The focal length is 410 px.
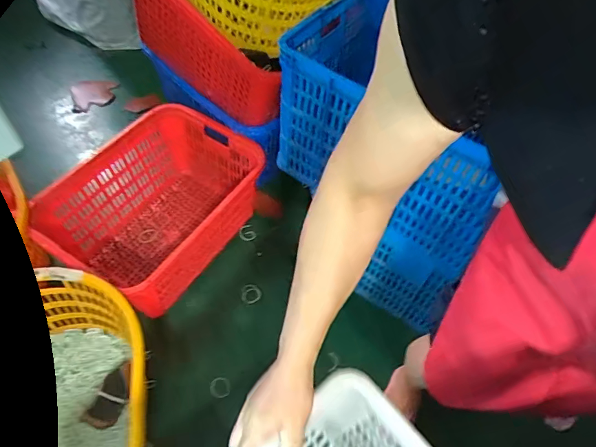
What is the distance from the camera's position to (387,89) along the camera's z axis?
1.003 feet

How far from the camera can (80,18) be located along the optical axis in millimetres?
1802

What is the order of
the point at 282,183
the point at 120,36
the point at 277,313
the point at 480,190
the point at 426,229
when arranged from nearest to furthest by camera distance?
the point at 480,190
the point at 426,229
the point at 277,313
the point at 282,183
the point at 120,36

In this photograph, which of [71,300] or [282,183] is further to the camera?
[282,183]

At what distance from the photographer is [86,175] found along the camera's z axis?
119.0cm

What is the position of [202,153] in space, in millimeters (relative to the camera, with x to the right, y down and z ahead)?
(-308, -228, 1341)

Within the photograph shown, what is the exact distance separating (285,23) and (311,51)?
0.119 meters

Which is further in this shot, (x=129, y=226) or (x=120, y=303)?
(x=129, y=226)

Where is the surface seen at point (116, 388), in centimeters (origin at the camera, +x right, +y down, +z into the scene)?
(-44.1, 40.3, 100.9)

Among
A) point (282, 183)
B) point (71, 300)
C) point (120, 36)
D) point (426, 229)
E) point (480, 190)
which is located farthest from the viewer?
point (120, 36)

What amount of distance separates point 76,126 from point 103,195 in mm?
528

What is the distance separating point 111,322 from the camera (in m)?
1.066

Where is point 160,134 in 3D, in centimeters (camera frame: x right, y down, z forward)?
(-42.4, -27.4, 127.3)

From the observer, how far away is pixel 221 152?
4.211 ft

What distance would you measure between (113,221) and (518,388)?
1.151 meters

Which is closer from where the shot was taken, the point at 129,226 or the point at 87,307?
the point at 87,307

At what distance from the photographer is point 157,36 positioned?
3.916 feet

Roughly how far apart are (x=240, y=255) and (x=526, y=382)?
2.792 feet

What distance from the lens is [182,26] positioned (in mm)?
1102

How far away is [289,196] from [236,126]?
12.81 inches

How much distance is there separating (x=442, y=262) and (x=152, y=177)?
0.920 m

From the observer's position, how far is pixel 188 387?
107.3 cm

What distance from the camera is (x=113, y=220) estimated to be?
128.9 cm
